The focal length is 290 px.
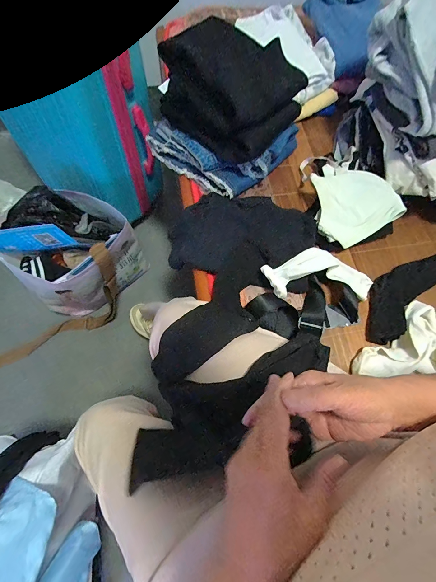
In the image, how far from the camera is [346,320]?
534 mm

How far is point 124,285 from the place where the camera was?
98.2cm

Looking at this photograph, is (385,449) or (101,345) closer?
(385,449)

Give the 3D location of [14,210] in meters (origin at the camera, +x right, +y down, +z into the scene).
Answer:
(-0.528, -0.208, 0.754)

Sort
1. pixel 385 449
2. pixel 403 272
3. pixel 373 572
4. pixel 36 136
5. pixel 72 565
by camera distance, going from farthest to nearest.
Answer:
pixel 36 136 → pixel 403 272 → pixel 72 565 → pixel 385 449 → pixel 373 572

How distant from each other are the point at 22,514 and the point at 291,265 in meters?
0.539

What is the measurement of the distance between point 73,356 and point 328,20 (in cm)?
117.3

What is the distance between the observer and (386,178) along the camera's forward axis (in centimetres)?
58.4

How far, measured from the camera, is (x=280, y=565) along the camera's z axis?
204 millimetres

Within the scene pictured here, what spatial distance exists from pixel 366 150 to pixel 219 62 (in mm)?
345

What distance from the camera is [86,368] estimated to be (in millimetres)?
943

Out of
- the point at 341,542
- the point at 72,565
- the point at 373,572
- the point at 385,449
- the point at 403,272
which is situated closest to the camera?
the point at 373,572

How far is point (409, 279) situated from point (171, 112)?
1.918ft

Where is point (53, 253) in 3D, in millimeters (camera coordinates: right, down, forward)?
(-445, -100, 783)

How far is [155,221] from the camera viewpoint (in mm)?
1088

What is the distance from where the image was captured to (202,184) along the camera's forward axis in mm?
622

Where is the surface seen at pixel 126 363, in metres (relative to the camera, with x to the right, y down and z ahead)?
(-0.309, 0.242, 0.975)

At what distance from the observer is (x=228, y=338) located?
1.596ft

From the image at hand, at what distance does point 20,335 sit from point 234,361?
941mm

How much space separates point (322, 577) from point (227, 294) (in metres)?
0.405

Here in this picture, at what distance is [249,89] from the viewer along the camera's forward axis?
1.732 ft

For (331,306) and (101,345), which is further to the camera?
(101,345)

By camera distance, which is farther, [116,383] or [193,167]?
[116,383]
